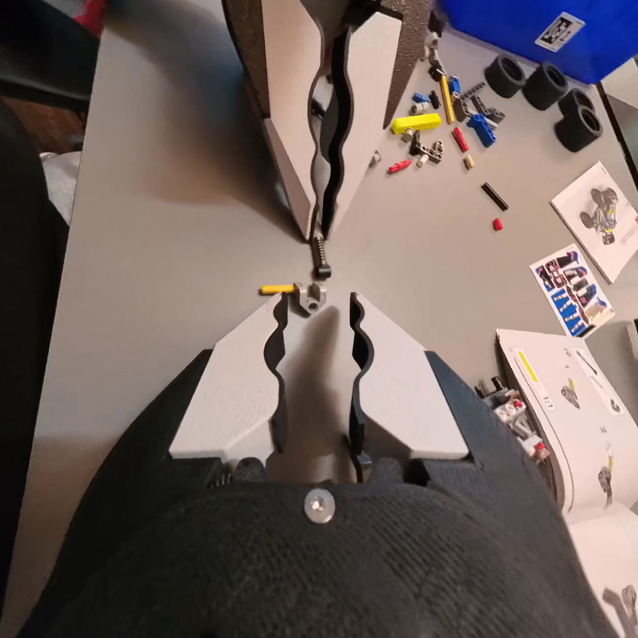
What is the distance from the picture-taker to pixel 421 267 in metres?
0.20

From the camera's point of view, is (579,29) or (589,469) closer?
(589,469)

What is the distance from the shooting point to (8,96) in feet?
0.59

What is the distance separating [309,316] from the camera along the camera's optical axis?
160 mm

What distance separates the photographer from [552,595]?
0.132 ft

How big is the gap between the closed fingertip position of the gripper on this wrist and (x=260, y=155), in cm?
10.3

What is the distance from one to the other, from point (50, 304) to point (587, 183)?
0.49 m

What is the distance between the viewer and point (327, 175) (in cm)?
19.1

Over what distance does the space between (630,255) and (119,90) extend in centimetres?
48.5

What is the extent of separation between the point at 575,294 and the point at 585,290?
0.02 m

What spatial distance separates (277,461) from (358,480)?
4.6cm

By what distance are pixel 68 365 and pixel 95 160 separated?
10.6 centimetres

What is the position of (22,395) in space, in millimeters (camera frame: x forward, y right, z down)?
(109, -121, 31)

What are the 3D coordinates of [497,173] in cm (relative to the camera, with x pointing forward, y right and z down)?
(25.9, 17.3, -14.1)

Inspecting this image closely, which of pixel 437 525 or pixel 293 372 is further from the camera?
pixel 293 372

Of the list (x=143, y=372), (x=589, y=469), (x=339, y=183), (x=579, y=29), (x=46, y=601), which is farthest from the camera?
(x=579, y=29)

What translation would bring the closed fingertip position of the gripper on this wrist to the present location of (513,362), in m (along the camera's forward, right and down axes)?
(0.042, 0.141, 0.046)

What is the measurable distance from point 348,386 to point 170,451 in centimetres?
10.8

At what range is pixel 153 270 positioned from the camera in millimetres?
137

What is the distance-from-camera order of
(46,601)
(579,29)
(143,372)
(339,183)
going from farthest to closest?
(579,29) → (339,183) → (143,372) → (46,601)

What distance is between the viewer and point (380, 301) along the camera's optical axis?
17.9 cm

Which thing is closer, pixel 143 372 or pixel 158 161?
pixel 143 372

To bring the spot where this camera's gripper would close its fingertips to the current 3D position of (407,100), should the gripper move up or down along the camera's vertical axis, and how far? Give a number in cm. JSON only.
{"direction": "up", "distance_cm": 18.2}

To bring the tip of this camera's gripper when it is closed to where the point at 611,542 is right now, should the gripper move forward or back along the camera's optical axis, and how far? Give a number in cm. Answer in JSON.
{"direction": "forward", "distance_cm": 3.2}

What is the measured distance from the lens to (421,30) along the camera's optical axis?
124 millimetres

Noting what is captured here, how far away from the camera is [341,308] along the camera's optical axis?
0.552 feet

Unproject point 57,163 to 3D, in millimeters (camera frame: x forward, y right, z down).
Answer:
(197, -192, -115)
